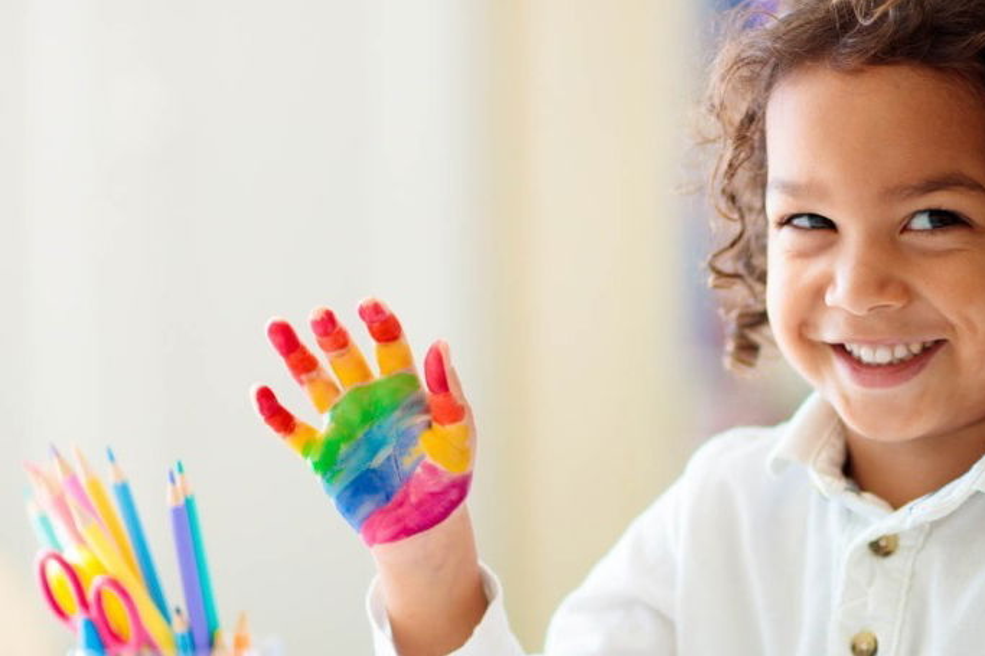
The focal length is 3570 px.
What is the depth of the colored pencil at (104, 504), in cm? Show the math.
Opposite edges: (77, 449), (131, 572)
Actual span parallel to the image plane ≈ 5.1 cm
Span in pixels = sqrt((131 - 77)^2 + (572 - 449)^2) = 134 px
Distance = focal length * actual span / span in pixels = 3570 * 5.1 / 134 = 135.9 cm
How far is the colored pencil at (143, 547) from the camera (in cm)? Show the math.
Opposite edges: (108, 448), (165, 622)
Actual span parallel to the image plane ≈ 6.9 cm
Span in pixels = sqrt((165 - 108)^2 + (622 - 448)^2) = 183 px
Distance = focal length * actual span / span in pixels = 3570 * 6.9 / 183 = 134.6 cm
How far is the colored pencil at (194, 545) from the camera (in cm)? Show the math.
Opposite edges: (173, 465), (207, 650)
Actual span parallel to the image plane ≈ 7.1 cm
Span in pixels = sqrt((207 - 173)^2 + (650 - 465)^2) = 188 px
Distance = focal length * actual span / span in pixels = 3570 * 7.1 / 188 = 134.8 cm
